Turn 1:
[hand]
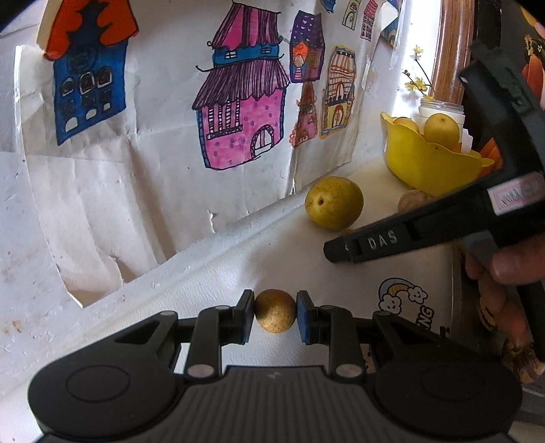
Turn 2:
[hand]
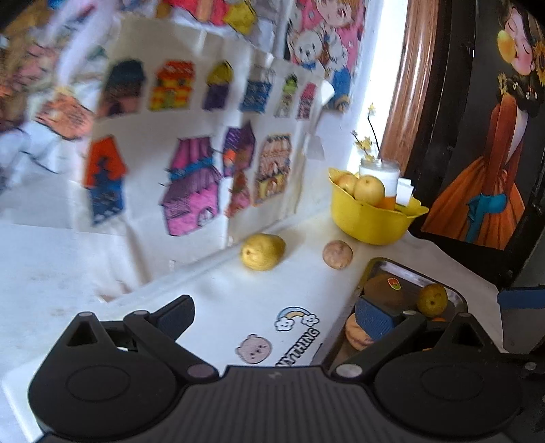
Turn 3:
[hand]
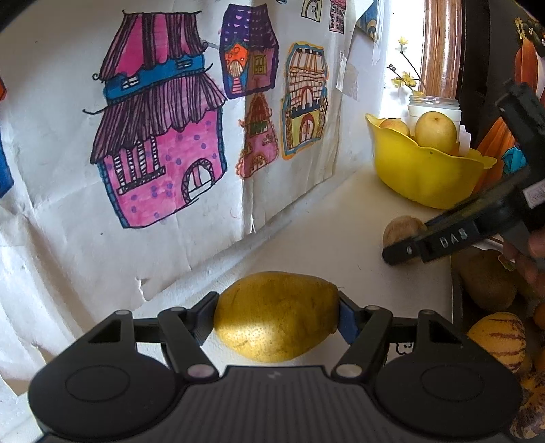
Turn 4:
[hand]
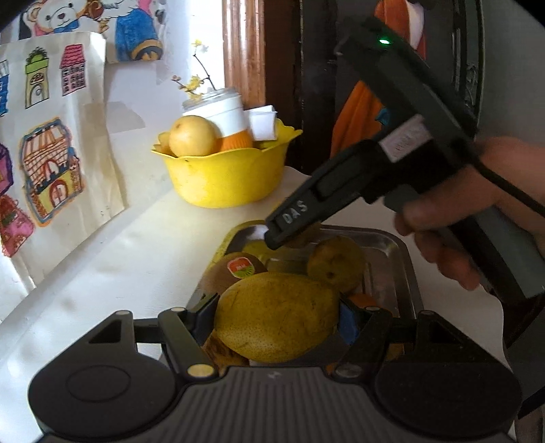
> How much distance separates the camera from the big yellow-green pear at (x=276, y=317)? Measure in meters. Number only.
0.117
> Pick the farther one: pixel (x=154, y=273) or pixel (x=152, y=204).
pixel (x=152, y=204)
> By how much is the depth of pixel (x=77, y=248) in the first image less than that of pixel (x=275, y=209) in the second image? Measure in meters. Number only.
0.331
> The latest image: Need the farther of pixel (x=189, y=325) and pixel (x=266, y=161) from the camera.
pixel (x=266, y=161)
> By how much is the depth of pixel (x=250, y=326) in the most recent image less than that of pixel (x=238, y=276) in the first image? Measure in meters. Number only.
0.072
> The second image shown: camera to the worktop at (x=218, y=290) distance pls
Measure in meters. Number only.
0.320
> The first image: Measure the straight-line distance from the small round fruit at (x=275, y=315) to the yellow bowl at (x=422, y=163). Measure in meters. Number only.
0.325
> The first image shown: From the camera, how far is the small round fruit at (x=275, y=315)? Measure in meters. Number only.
0.137
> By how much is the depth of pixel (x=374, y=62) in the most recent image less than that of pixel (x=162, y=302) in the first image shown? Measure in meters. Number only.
0.065
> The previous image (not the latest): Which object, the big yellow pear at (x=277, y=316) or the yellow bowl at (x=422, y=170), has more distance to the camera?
yellow bowl
